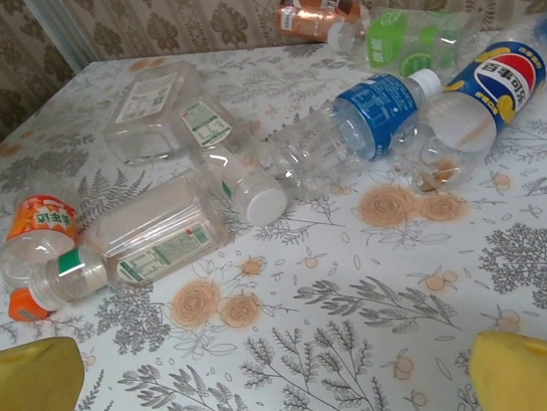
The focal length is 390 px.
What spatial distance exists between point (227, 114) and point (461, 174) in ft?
0.698

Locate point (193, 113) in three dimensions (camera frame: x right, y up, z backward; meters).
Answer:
(-0.079, 0.091, -0.384)

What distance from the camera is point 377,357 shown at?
24.4cm

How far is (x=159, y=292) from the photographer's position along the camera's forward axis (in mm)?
328

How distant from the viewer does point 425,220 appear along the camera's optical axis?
0.300 m

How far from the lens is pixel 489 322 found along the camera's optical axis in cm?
23.9

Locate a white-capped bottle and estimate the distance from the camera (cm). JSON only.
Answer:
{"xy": [233, 174], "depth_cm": 33.1}

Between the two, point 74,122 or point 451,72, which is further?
point 74,122

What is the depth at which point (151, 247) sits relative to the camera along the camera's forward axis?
0.304 metres

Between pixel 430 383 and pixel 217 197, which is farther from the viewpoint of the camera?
pixel 217 197

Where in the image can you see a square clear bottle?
[143, 239]

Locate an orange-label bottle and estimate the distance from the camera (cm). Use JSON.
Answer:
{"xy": [37, 224], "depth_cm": 35.8}

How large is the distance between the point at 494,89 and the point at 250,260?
0.228 m

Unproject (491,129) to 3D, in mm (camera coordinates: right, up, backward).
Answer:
(158, 55, -284)

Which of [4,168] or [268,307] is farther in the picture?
[4,168]

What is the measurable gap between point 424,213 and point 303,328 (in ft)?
0.421

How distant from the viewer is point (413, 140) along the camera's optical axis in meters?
0.280

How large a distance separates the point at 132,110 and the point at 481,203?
370 mm

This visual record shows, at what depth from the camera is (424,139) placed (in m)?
0.274

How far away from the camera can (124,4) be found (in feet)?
2.173
